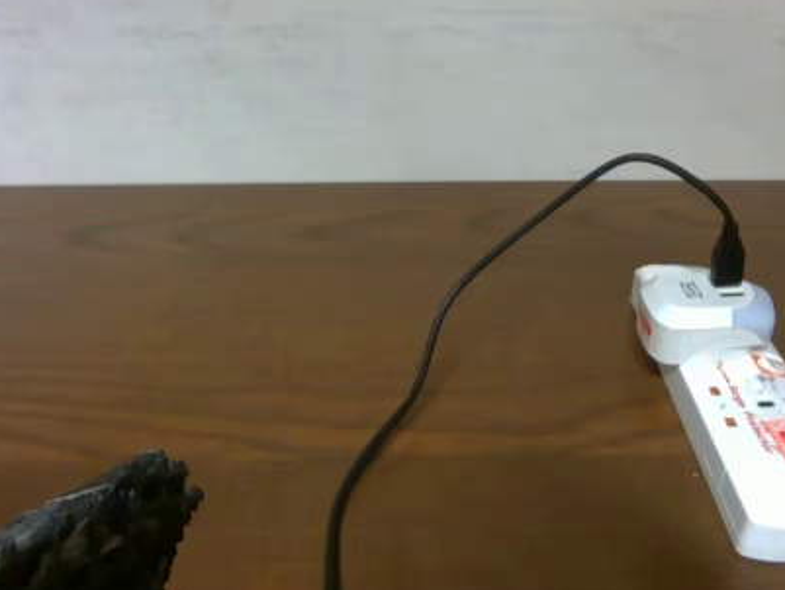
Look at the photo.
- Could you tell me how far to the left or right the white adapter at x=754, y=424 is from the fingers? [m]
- 0.13 metres right
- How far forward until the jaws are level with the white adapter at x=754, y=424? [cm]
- 18 centimetres
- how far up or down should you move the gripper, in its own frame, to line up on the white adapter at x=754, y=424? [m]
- 0.12 metres down
